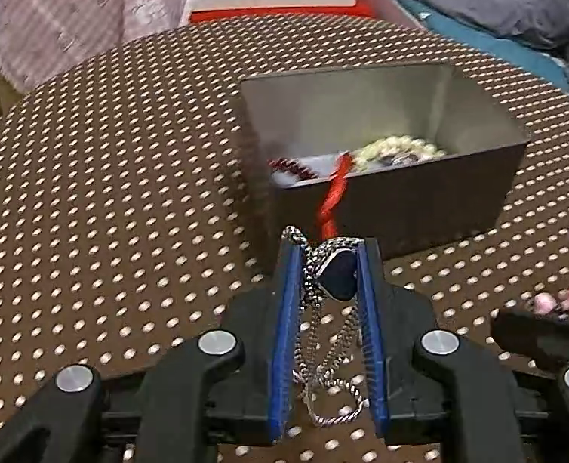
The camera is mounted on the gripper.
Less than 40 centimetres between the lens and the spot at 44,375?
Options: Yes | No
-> Yes
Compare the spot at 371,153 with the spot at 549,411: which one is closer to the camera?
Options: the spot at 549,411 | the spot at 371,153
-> the spot at 549,411
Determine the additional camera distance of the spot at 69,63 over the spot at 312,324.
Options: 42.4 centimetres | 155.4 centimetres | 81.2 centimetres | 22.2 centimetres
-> 81.2 centimetres
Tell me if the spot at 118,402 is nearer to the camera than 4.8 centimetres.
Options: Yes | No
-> No
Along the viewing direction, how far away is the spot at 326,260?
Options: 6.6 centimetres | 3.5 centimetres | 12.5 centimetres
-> 12.5 centimetres
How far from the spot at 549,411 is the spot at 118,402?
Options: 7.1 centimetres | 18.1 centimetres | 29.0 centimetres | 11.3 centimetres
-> 7.1 centimetres
